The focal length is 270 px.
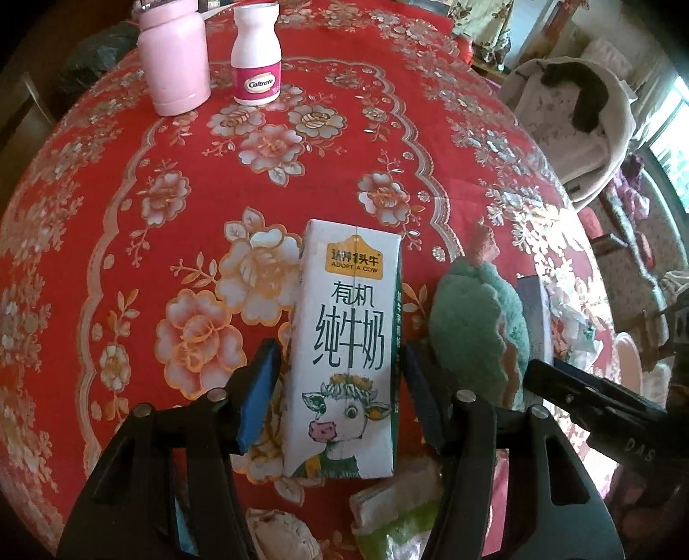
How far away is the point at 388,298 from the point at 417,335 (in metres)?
0.051

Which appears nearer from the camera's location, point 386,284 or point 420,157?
point 386,284

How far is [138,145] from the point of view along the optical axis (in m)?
0.175

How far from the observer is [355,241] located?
4.81 inches

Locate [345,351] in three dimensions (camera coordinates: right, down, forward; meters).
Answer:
(0.002, 0.028, 0.103)

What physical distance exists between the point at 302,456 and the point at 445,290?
4.32 inches

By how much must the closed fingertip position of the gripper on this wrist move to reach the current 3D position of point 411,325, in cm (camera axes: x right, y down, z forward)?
(4.3, -0.9, 2.3)

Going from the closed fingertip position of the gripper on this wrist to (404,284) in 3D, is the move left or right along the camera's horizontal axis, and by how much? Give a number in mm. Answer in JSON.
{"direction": "right", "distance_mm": 40}

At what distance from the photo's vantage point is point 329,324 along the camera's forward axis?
106mm

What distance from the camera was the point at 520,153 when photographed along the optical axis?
0.271 metres

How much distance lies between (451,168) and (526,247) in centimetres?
10.1

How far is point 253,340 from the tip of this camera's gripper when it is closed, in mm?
47

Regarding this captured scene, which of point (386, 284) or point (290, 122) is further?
point (290, 122)

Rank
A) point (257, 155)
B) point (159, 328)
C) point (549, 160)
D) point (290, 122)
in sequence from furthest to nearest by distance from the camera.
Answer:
point (549, 160)
point (290, 122)
point (257, 155)
point (159, 328)

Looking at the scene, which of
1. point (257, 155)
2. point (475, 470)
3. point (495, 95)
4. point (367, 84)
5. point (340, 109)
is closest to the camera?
point (475, 470)

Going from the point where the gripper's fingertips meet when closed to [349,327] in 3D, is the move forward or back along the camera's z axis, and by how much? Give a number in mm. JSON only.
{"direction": "back", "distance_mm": 24}

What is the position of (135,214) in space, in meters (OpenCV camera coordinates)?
(-0.152, -0.050, 0.149)

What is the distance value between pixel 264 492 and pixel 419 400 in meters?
0.099

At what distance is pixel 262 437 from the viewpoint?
0.381 ft

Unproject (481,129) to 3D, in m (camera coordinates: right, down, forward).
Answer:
(0.182, -0.197, 0.268)

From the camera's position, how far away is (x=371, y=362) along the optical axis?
0.339 ft

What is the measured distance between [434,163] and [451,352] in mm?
173

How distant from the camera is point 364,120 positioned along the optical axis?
223 mm

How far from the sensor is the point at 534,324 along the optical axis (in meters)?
0.135

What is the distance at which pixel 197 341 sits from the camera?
129 millimetres

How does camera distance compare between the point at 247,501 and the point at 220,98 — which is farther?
the point at 220,98

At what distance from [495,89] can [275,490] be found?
190.9 centimetres
